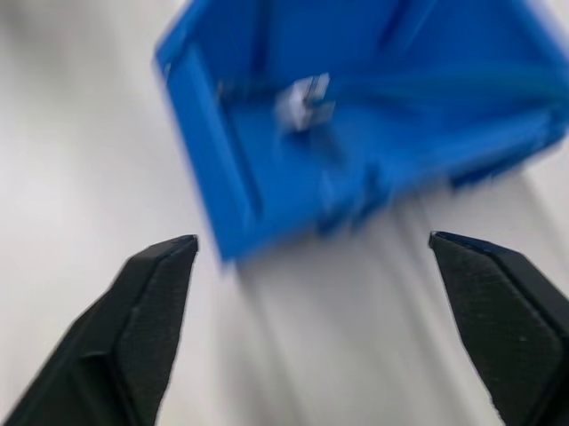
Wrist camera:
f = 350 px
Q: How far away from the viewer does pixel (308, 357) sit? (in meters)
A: approximately 0.174 m
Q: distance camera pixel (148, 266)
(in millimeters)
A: approximately 74 mm
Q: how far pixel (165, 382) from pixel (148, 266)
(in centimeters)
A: approximately 2.6 cm
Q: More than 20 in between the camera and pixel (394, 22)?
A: no
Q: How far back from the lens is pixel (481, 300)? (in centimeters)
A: approximately 7.7 cm
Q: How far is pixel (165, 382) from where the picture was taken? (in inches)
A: approximately 3.0 in
